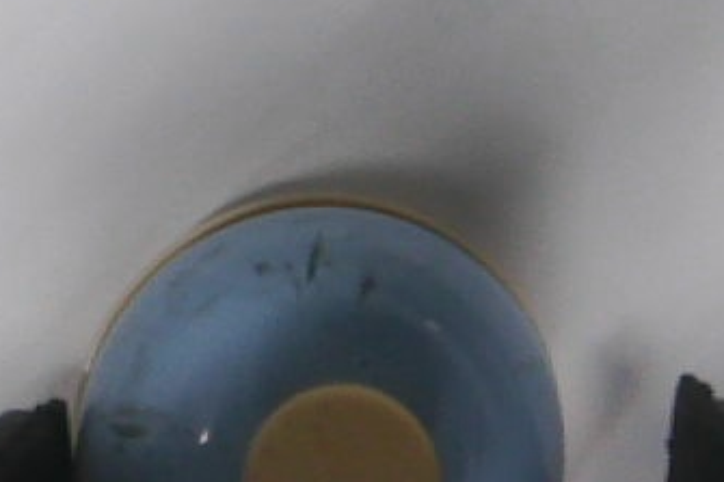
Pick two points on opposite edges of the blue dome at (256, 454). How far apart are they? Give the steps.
Actual size ≈ 5.5 cm
Edge pixels: (78, 454), (560, 454)
Apparent size = 560 - 78 = 482 px
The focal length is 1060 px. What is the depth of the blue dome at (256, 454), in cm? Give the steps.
Distance = focal length · actual size / apparent size = 1060 · 5.5 / 482 = 12.1 cm
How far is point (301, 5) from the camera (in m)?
0.155
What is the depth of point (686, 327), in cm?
15.6
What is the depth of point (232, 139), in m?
0.153
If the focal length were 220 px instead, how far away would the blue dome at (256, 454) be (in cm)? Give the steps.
Distance = focal length · actual size / apparent size = 220 · 5.5 / 482 = 2.5 cm
